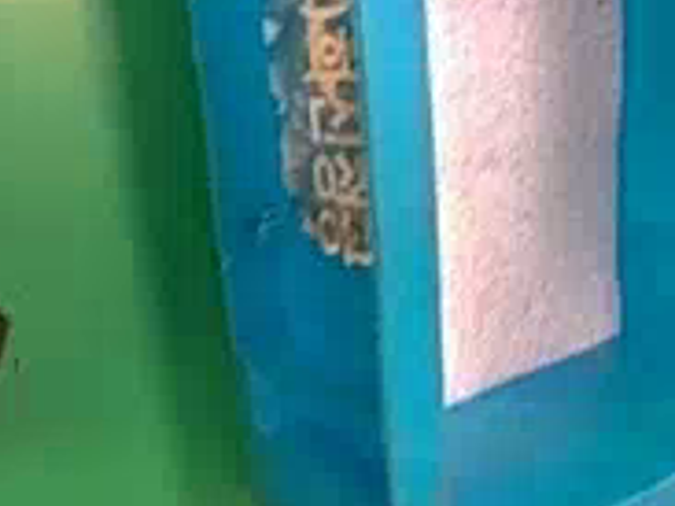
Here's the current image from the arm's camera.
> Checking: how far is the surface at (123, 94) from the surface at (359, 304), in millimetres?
Somewhere around 109 mm.
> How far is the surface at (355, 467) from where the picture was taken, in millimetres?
I'd estimate 271 mm.
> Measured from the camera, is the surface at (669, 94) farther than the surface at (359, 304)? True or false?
true
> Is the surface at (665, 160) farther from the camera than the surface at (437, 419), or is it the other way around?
The farther one is the surface at (665, 160).
